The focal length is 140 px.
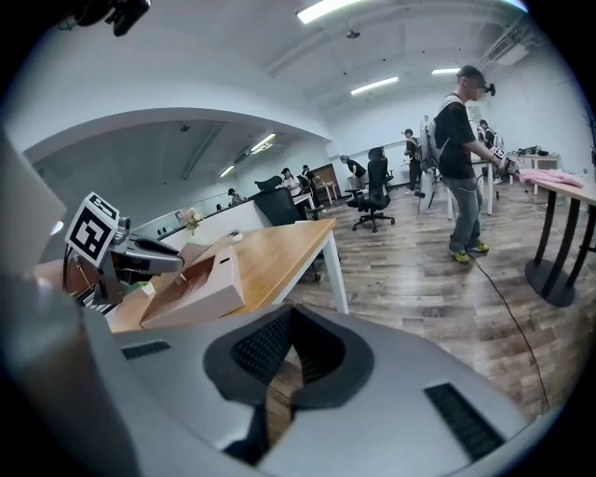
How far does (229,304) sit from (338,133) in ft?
18.303

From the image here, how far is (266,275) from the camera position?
0.353 meters

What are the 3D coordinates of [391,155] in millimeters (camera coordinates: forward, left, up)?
(3700, -3096, 2600)

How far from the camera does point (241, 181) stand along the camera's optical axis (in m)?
6.569

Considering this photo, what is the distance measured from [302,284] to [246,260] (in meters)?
1.087

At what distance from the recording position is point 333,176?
5086 millimetres

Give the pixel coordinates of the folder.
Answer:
(191, 290)

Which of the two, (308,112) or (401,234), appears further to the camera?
(308,112)

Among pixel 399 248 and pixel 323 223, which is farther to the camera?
pixel 399 248

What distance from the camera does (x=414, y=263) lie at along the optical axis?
1082 mm

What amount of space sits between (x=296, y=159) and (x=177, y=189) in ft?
17.018

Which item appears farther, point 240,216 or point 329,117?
point 329,117

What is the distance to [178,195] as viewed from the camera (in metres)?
4.762

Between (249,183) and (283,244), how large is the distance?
22.359 ft

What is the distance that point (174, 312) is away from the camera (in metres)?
0.200

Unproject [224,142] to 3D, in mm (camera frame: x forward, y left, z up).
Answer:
(3991, 2452, 3179)

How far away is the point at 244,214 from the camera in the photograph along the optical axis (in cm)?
138.7

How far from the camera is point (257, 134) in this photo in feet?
14.502
